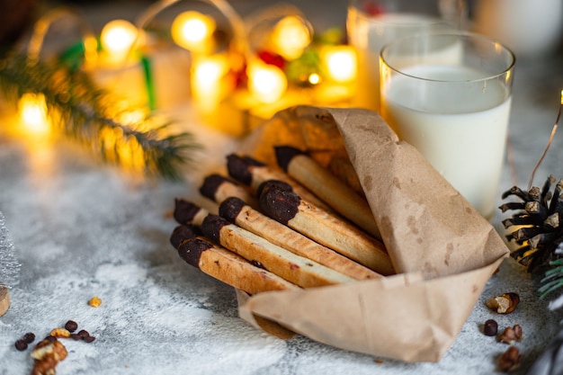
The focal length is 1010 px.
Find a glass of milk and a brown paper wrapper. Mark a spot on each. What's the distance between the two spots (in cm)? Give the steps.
Glass of milk: at (451, 107), depth ≈ 60.6 cm
Brown paper wrapper: at (407, 233), depth ≈ 54.6 cm
Gap in the image plane ≈ 8.0 cm
Depth gap = 60.6 - 54.6 = 6.0 cm
Straight-line distance = √(gap in the image plane² + depth gap²) = √(8.0² + 6.0²) = 10.0 cm
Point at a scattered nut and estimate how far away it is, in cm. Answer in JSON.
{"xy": [504, 302], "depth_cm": 56.6}
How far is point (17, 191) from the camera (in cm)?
72.3
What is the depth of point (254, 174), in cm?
64.1
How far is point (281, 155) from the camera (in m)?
0.654
